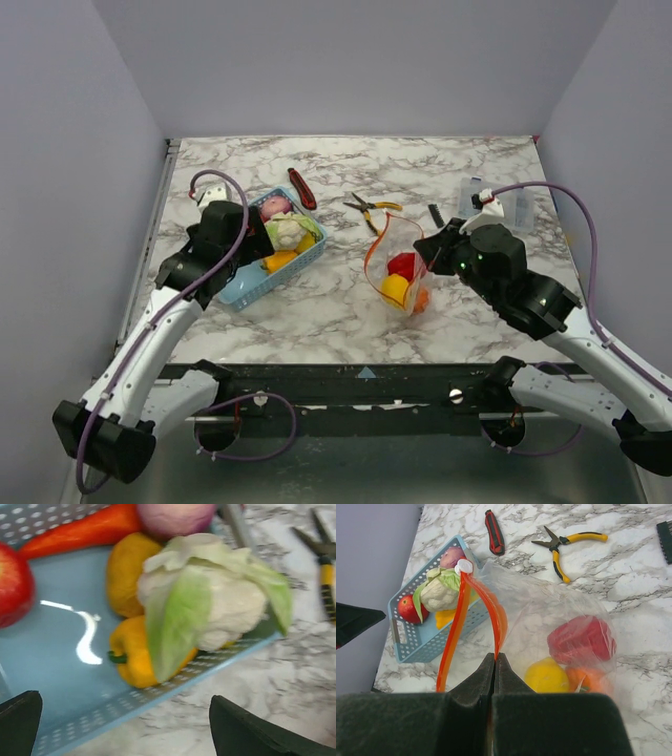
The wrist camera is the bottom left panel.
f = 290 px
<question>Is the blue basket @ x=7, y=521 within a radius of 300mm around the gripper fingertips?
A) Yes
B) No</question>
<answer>A)</answer>
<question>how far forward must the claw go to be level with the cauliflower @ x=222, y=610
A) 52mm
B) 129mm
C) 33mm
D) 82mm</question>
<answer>D)</answer>
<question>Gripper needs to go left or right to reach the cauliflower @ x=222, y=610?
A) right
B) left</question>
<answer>A)</answer>
